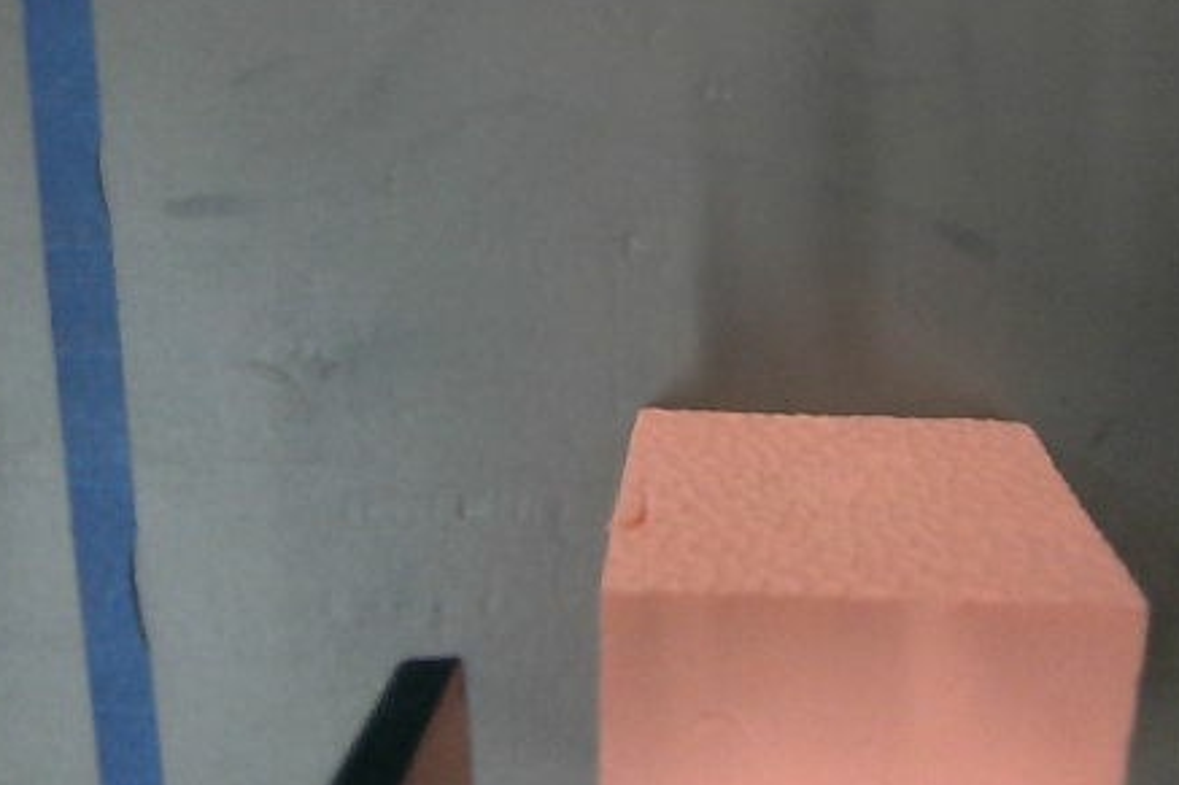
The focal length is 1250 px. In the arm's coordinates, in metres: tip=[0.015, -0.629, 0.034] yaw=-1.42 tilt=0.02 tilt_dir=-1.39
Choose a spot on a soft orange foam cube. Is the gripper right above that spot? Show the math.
Soft orange foam cube: at (878, 621)
Spot straight below the gripper: (840, 679)
Offset right in the image ≈ 0.002 m
Offset up in the image ≈ 0.019 m
Image right, in the arm's axes = (cos(yaw), sin(yaw)) = (cos(-1.42), sin(-1.42)) = (0.150, -0.989)
Image up, in the arm's axes = (-sin(yaw), cos(yaw)) = (0.989, 0.150)
Move = offset right * image right + offset up * image up = 0.002 * (0.150, -0.989) + 0.019 * (0.989, 0.150) = (0.019, 0.001) m
New position = tip + move = (0.015, -0.629) + (0.019, 0.001) = (0.034, -0.628) m
Distance to move = sqrt(0.019^2 + 0.001^2) = 0.019 m
Lined up (within 0.02 m)? 0.019 < 0.02, so yes
